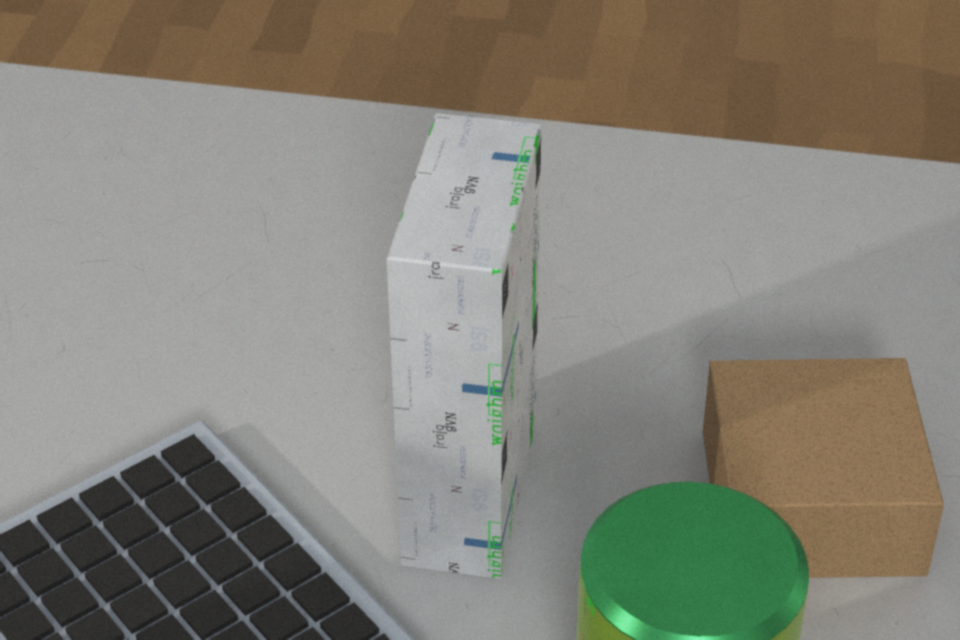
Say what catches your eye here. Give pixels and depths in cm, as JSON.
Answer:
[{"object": "box", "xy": [465, 341], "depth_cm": 68.4}]

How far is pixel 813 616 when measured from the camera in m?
0.752

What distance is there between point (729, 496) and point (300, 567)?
18.6 centimetres

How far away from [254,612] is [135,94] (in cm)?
36.9

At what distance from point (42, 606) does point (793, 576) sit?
292 mm

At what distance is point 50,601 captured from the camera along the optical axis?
0.738m

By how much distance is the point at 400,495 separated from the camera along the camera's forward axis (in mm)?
744

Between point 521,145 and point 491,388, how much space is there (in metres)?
0.090

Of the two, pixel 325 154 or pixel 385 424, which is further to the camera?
pixel 325 154

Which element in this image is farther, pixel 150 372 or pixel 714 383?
pixel 150 372

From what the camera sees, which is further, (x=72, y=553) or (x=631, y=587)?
(x=72, y=553)

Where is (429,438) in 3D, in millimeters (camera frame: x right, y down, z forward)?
(-19, 44, 720)

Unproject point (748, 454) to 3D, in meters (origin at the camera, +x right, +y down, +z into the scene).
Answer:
(0.104, 0.052, 0.757)

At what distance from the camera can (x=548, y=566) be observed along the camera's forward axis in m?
0.772

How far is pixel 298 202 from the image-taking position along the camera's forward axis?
3.098 feet

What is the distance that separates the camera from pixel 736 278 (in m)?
0.901

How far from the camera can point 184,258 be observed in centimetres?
91.3

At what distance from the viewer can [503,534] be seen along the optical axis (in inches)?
29.80
